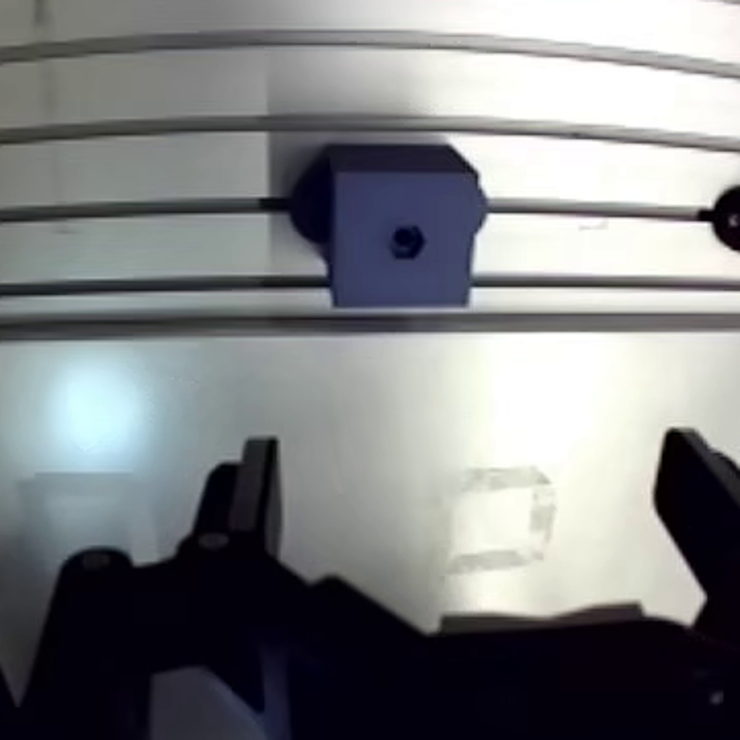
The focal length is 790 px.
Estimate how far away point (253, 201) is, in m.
0.468
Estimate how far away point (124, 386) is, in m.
0.500
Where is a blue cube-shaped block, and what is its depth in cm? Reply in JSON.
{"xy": [388, 203], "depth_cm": 39.6}
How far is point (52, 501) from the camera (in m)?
0.538
